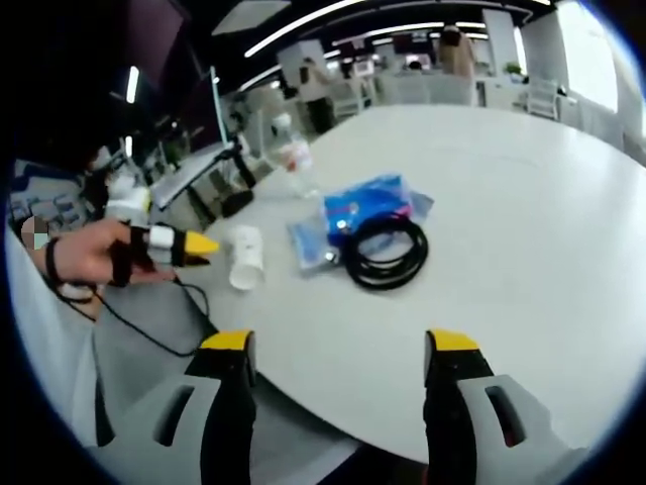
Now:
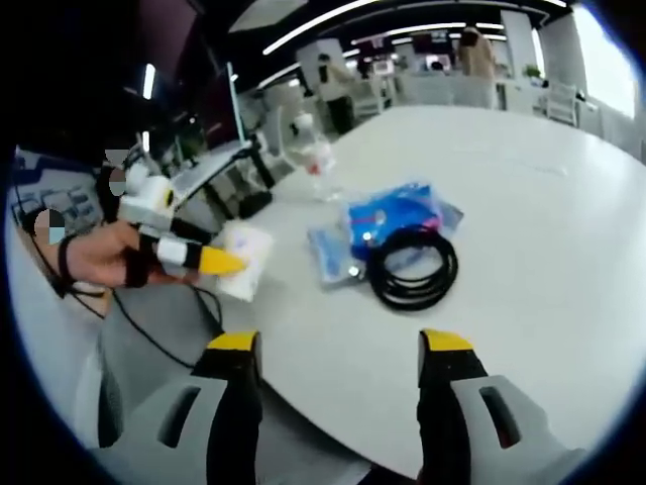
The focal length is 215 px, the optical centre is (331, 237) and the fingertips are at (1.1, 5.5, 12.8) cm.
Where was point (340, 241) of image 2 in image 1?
[317, 232]
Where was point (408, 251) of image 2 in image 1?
[380, 236]
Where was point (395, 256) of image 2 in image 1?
[368, 241]
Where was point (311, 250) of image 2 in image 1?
[289, 241]
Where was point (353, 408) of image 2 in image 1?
[337, 388]
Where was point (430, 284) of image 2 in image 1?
[402, 264]
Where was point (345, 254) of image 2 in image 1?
[321, 242]
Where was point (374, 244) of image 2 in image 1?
[349, 231]
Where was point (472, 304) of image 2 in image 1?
[444, 283]
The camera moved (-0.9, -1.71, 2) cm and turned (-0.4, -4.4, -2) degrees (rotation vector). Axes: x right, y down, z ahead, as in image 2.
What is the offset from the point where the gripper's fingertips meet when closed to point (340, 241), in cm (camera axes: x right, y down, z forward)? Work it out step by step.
In image 1: (317, 232)
Lens distortion: small
Without the rotation = (317, 232) rotated by (0.4, 4.4, 2) degrees = (334, 230)
Shift in y = 230 - 241 = -11 px
Pixels from centre = 230 - 237 = -7 px
Depth = (focal length * move down - pixels from centre * move ahead) / shift = (215 * (-1.71) - (-7) * 2) / (-11) = (-367.65 - (-14)) / (-11) = -353.65 / (-11) = 32.1 cm
Right of the camera = (x - centre x) * depth / focal length = (340 - 331) * 32.1 / 215 = 1.3 cm
Down from the camera = (y - centre y) * depth / focal length = (241 - 237) * 32.1 / 215 = 0.6 cm
From the fingertips = (right, down, depth) - fingertips = (1.3, 0.6, 32.1) - (1.1, 5.5, 12.8) = (0.2, -4.9, 19.3) cm
Is that point where the fingertips would close? no
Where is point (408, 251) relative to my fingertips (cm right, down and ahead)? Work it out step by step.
In image 1: (380, 236)
Lens distortion: too large to triangulate
Estimated depth ≈ 26.2 cm
Right of the camera ≈ 9.8 cm
Down from the camera ≈ 1.7 cm
From the fingertips = (right, down, depth) - fingertips = (9.8, 1.7, 26.2) - (1.1, 5.5, 12.8) = (8.7, -3.8, 13.4) cm
Is that point where the fingertips would close? no
